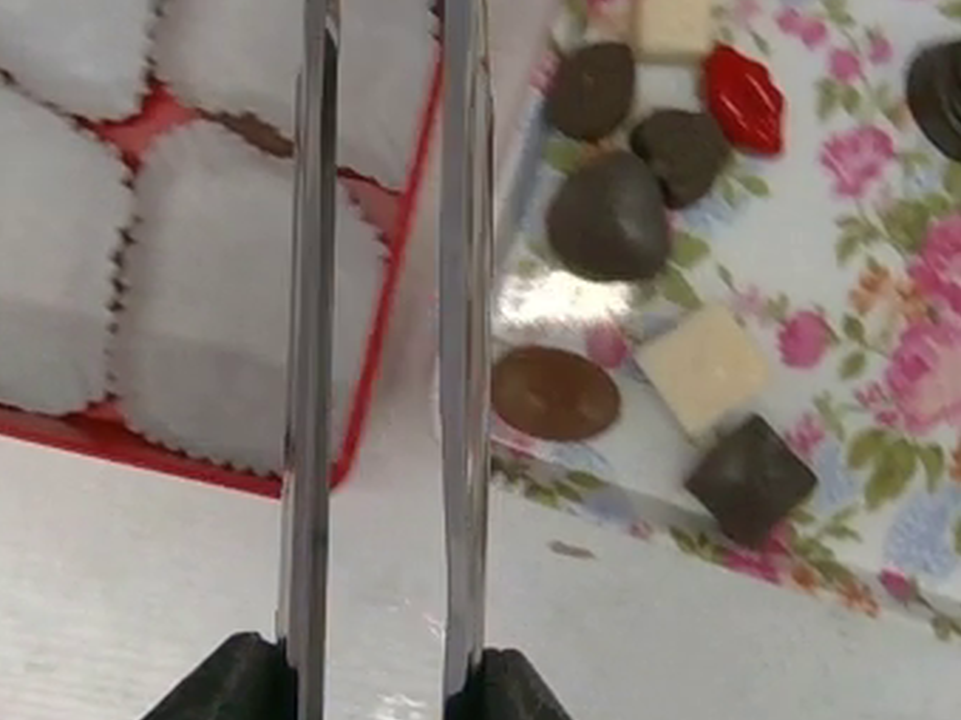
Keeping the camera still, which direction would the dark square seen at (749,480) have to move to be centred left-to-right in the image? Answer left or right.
Left.
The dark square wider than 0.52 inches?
Yes.
